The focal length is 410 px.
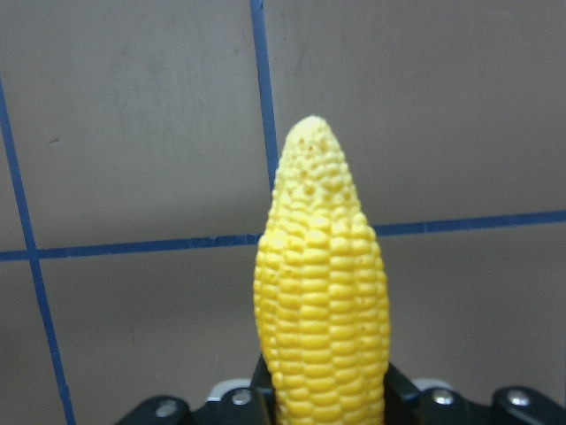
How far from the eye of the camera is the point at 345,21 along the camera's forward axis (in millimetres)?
310

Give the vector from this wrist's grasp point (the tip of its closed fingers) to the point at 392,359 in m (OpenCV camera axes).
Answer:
(0.079, 0.068, 0.192)

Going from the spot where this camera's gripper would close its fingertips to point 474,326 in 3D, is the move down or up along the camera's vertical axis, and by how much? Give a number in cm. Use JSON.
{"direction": "down", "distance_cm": 3.6}

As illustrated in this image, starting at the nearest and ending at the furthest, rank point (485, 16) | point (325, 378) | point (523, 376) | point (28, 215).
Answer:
point (325, 378) < point (485, 16) < point (523, 376) < point (28, 215)

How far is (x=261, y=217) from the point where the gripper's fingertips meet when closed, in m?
0.195

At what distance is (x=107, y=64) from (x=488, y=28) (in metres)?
0.299

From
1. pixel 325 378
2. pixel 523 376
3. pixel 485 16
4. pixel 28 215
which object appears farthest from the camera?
pixel 28 215

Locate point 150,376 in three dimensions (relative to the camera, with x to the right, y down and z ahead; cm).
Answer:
(-12.8, 15.5, 38.5)

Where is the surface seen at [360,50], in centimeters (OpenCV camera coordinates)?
(5.6, -12.3, 31.2)

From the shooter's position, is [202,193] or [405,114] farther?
[202,193]

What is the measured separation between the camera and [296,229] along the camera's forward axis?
119 mm

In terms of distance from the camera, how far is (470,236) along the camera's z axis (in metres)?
0.326

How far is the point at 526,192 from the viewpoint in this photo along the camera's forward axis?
0.315 meters

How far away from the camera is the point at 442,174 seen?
32.1cm

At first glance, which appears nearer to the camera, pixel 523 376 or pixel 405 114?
pixel 405 114

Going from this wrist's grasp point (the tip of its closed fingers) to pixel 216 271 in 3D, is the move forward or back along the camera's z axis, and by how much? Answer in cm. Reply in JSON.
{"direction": "forward", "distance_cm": 19.7}

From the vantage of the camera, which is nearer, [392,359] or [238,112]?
[238,112]

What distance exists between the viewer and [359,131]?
0.323 metres

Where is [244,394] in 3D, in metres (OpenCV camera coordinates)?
(-0.012, 0.050, 0.111)

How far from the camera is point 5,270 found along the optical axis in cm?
38.5

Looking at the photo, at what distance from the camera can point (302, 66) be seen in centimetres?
32.0

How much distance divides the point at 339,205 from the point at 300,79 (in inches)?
8.78

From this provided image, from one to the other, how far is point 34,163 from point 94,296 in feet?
0.428

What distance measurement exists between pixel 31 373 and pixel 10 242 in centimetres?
13.3

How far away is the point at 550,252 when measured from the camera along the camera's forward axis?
1.053 ft

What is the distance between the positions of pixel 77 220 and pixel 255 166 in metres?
0.170

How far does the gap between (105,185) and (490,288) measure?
13.19 inches
